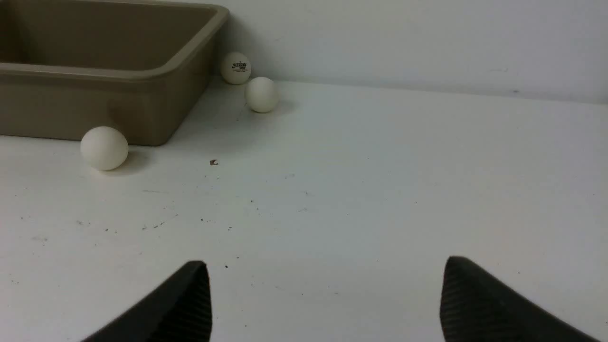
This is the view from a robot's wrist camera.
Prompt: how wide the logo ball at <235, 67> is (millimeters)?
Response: The logo ball at <235, 67>: about 39 mm.

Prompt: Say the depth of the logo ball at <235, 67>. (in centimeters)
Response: Depth: 55.3 cm.

